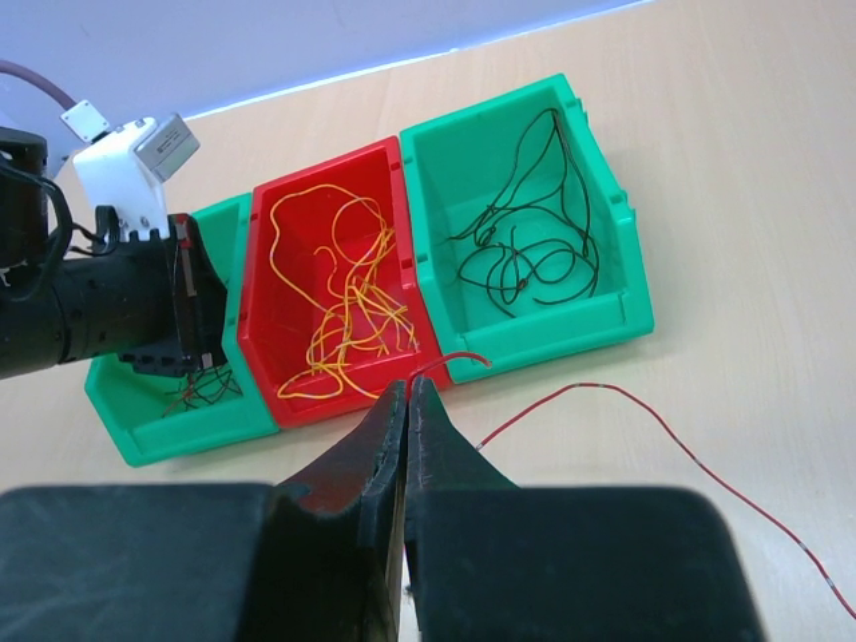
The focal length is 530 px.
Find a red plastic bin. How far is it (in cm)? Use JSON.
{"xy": [277, 321], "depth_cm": 36.0}
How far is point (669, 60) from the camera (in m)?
0.44
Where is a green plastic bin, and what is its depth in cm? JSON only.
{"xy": [459, 154], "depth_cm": 38.5}
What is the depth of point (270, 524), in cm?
3.3
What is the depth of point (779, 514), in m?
0.25
